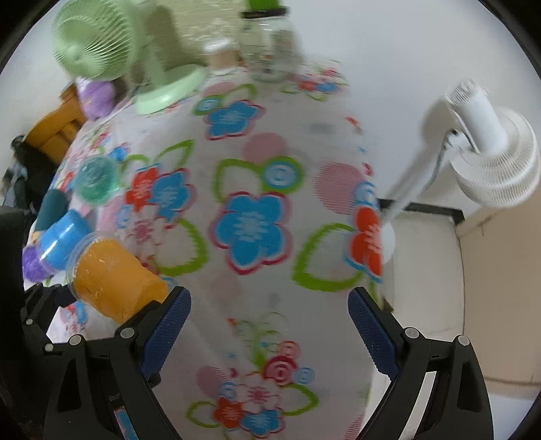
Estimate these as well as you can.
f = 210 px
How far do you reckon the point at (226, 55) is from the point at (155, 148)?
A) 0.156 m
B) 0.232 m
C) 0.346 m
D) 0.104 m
B
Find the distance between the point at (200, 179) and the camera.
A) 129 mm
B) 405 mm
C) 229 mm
C
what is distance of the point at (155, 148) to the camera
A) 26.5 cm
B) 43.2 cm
A
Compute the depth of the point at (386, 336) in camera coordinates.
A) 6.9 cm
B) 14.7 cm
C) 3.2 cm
A
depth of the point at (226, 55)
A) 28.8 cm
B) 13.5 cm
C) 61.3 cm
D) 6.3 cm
A
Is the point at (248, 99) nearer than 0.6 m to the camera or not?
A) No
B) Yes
B
